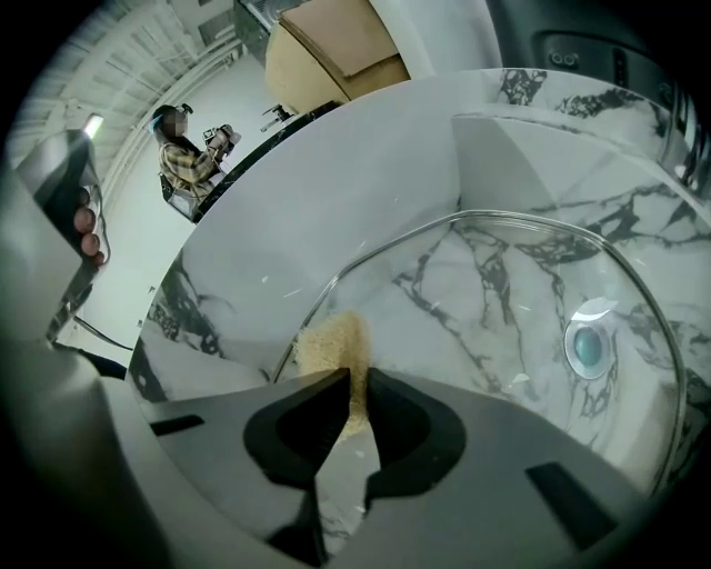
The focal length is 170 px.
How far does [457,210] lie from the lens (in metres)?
0.180

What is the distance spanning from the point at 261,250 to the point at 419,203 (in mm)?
142

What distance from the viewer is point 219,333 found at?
11.9cm

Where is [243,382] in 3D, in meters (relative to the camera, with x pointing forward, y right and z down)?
(0.138, -0.117, 0.099)

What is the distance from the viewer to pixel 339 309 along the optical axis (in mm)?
176

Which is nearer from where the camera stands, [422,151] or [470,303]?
[422,151]

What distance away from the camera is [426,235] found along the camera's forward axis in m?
0.184

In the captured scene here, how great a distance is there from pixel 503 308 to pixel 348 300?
153 mm

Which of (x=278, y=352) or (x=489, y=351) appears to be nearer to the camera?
(x=489, y=351)

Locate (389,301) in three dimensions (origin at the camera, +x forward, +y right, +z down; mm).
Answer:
(182, 34, 17)

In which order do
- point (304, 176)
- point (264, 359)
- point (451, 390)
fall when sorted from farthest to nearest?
1. point (264, 359)
2. point (304, 176)
3. point (451, 390)

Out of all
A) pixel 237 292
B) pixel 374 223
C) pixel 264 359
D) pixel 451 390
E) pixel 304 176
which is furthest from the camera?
pixel 264 359

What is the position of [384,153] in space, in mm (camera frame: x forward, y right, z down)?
(102, 19, -95)

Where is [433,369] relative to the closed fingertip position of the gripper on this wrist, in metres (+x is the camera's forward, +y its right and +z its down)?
(0.022, 0.072, 0.018)

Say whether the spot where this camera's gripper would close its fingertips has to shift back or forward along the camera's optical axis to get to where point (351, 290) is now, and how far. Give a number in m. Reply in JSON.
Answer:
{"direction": "forward", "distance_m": 0.063}

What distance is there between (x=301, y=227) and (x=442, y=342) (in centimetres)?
14.9

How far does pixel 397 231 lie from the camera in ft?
0.502

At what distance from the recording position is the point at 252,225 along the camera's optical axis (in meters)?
0.090

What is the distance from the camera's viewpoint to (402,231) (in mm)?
156

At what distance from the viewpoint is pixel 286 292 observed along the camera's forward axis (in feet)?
0.430

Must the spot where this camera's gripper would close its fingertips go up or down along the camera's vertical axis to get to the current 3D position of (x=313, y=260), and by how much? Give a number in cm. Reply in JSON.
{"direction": "up", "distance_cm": 7.3}

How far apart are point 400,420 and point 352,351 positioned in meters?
0.053

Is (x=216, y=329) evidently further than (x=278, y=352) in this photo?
No

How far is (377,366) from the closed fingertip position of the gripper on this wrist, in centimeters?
5.6

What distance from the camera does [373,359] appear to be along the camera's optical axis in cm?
15.5

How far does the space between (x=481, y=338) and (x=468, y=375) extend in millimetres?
34
